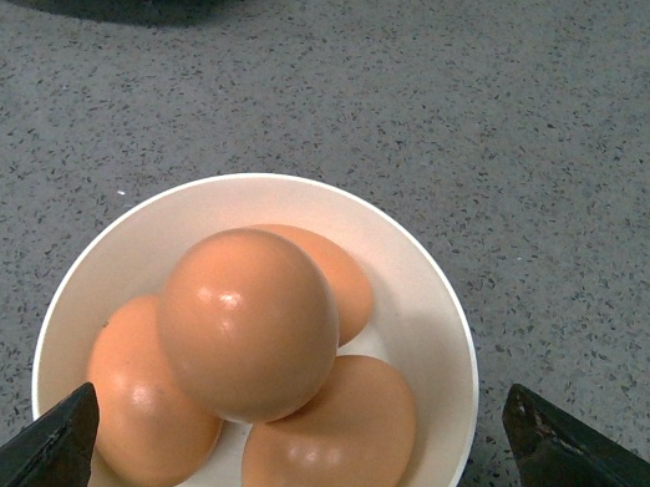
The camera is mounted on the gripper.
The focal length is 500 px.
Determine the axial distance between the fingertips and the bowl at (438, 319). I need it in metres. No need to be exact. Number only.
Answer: 0.04
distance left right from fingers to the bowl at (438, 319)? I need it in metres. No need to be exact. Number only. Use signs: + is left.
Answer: -0.04
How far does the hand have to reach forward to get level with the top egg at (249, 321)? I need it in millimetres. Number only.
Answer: 7
